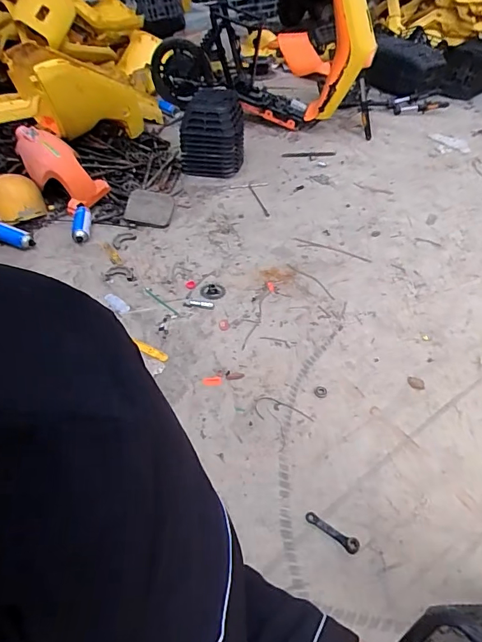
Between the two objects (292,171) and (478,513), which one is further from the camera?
(292,171)

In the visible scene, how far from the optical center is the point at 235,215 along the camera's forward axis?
1.773 metres

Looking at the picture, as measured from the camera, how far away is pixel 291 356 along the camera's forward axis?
1.290 m

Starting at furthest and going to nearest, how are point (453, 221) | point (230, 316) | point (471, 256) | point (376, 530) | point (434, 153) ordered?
point (434, 153) > point (453, 221) > point (471, 256) > point (230, 316) > point (376, 530)

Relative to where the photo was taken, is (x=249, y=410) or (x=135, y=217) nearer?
(x=249, y=410)

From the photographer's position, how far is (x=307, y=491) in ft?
3.299

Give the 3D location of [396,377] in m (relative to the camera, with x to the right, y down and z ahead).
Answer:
(0.451, 0.163, 1.246)

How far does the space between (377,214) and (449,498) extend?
120.9 cm

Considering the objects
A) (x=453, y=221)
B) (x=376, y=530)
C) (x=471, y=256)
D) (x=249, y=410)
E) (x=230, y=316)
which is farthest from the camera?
(x=453, y=221)

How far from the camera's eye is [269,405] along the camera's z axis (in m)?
1.164

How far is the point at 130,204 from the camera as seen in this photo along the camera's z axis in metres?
1.686

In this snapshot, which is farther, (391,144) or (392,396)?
(391,144)

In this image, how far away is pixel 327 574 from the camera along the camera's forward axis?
0.888 meters

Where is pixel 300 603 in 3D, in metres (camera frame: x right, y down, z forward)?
(0.064, 0.307, 0.466)

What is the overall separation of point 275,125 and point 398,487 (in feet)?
6.561

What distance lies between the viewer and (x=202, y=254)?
5.211 feet

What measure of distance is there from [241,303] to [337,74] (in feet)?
4.997

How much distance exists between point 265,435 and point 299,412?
0.386 feet

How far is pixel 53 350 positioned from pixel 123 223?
1.571 m

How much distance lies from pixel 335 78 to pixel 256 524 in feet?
7.055

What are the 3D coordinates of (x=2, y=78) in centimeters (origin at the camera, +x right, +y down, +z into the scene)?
(-119.0, -121.2, 214.1)

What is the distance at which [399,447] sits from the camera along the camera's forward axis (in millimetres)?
1100

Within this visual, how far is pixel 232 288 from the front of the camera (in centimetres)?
146.4
